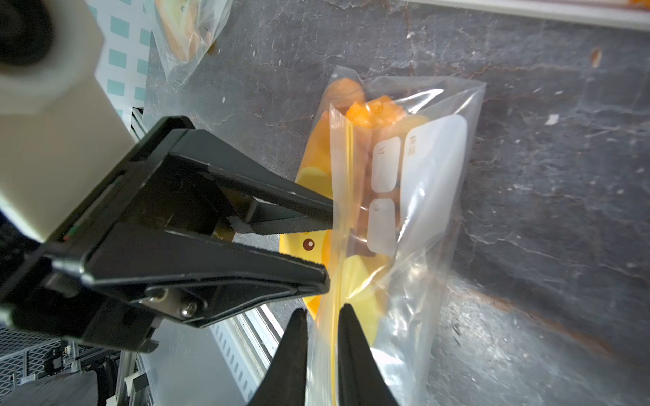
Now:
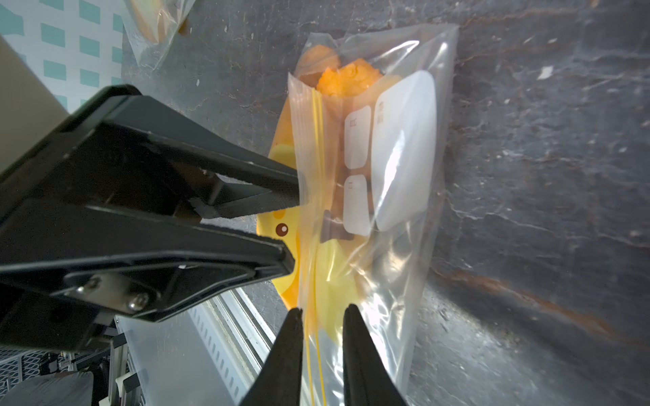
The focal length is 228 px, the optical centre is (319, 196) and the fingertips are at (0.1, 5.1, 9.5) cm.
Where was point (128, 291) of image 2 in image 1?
[181, 300]
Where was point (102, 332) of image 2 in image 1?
[150, 334]
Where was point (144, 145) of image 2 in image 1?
[201, 173]
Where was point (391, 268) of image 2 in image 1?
[410, 284]
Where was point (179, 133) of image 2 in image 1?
[233, 165]
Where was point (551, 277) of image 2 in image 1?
[557, 300]
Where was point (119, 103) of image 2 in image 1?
[180, 136]
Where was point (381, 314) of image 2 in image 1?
[399, 327]
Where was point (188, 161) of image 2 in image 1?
[237, 188]
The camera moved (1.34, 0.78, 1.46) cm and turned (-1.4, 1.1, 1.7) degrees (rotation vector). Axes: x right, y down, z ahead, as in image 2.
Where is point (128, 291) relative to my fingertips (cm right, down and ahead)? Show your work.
Same point in image 1: (181, 300)
Lens distortion: small
With the camera's turn undone = (181, 300) rotated by (1.4, -1.1, -1.7) degrees = (180, 299)
Disparity in x = 180 - 128 = 52 px
Pixels from centre = 180 - 319 = -139 px
Depth = (focal length × move right - pixels from centre × move ahead) / disparity = (228 × 1.34 - (-139) × 1.46) / 52 = (305.52 - (-202.94)) / 52 = 508.46 / 52 = 9.8 cm
Right of the camera ≈ -8.2 cm
Down from the camera ≈ 3.8 cm
From the fingertips = (right, down, depth) - fingertips = (-8.2, 3.8, 9.8) - (0.1, 5.1, 9.5) = (-8.3, -1.3, 0.3) cm
Between the fingers? no
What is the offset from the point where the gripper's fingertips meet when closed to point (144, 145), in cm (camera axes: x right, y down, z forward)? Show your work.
Same point in image 1: (201, 173)
Lens distortion: small
With the camera's turn undone = (201, 173) rotated by (1.4, -1.1, -1.7) degrees = (194, 171)
Disparity in x = 194 - 144 = 50 px
Pixels from centre = 194 - 319 = -125 px
Depth = (focal length × move right - pixels from centre × move ahead) / disparity = (228 × 1.34 - (-125) × 1.46) / 50 = (305.52 - (-182.5)) / 50 = 488.02 / 50 = 9.8 cm
Right of the camera ≈ -7.5 cm
Down from the camera ≈ -2.0 cm
From the fingertips = (right, down, depth) - fingertips = (-7.5, -2.0, 9.8) - (0.1, 5.1, 9.5) = (-7.6, -7.1, 0.3) cm
Between the fingers? no
